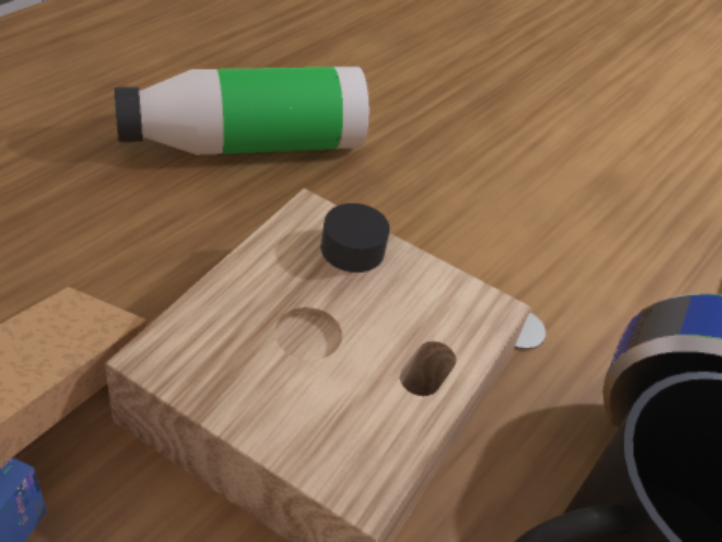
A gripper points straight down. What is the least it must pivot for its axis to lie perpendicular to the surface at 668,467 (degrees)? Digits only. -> 90
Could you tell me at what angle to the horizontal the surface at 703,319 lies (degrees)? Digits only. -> 28
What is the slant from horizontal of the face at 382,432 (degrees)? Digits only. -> 0
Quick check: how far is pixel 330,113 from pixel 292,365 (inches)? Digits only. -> 7
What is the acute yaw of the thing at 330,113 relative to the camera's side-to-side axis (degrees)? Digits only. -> 13
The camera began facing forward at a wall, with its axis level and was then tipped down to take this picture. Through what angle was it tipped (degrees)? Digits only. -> 46
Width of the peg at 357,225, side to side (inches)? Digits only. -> 1
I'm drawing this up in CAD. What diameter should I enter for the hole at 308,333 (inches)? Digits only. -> 1
